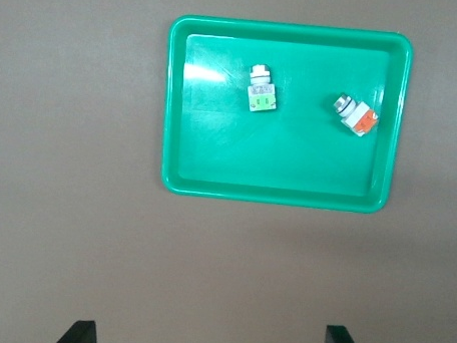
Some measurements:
Q: Judging by the image, how wide do you think the green tray is in cm? Digits only.
A: 33.6
Q: the depth at the green tray in cm? Digits only.
A: 59.0
